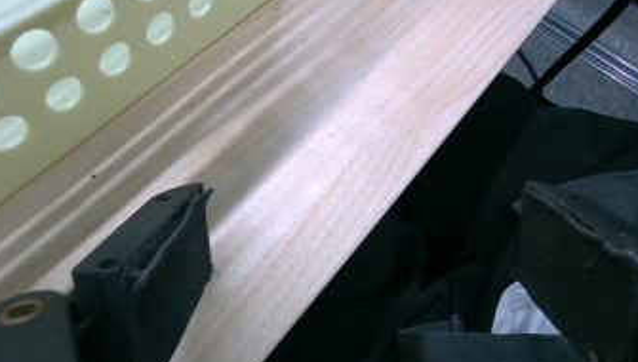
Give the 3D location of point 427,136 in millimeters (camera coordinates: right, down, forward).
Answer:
(36, -15, 137)

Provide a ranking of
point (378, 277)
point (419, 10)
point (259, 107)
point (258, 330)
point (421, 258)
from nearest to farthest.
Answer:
point (258, 330), point (259, 107), point (419, 10), point (378, 277), point (421, 258)

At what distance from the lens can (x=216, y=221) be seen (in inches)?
4.52

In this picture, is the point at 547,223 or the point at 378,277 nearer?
the point at 547,223

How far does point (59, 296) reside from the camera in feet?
0.203

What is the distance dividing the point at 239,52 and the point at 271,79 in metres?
0.015

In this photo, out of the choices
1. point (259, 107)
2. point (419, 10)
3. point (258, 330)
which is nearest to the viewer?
point (258, 330)

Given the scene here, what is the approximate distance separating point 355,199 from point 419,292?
0.341 feet

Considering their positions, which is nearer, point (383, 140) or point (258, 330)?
point (258, 330)

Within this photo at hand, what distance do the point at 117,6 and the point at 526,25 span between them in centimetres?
15.2

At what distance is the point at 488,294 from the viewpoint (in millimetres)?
217

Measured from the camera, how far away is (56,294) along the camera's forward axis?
63mm

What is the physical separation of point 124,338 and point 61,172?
0.072 meters

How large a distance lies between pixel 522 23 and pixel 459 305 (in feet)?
0.469

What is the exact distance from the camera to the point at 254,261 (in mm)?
112

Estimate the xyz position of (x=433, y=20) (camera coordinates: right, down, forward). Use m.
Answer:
(0.045, -0.063, 0.160)

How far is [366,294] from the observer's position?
19.7 cm

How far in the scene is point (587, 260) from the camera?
0.073 meters

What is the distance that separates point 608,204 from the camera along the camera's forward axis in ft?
0.769

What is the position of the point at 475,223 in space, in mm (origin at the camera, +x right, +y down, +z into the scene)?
(100, 27, 261)

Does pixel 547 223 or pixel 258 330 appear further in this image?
pixel 258 330

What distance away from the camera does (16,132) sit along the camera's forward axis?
9.7 centimetres

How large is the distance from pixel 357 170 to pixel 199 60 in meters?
0.064
